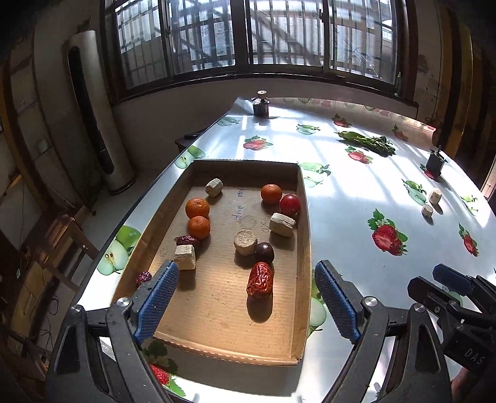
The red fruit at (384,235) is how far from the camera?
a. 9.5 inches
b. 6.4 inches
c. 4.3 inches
a
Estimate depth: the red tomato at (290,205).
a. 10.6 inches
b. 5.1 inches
a
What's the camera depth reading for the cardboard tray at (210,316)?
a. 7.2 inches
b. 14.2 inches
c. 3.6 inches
a
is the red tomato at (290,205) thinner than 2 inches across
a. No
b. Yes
b
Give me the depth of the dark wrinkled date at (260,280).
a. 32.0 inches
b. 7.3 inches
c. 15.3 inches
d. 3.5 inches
b
